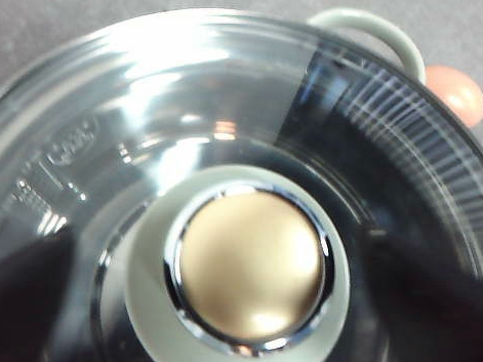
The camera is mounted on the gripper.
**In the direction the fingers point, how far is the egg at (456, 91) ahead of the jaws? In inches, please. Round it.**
~8 in

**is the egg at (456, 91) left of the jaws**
Nope

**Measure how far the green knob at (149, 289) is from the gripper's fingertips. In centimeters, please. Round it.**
~3 cm

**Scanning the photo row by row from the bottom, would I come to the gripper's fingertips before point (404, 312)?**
Nope

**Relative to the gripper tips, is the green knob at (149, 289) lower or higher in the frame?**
Lower

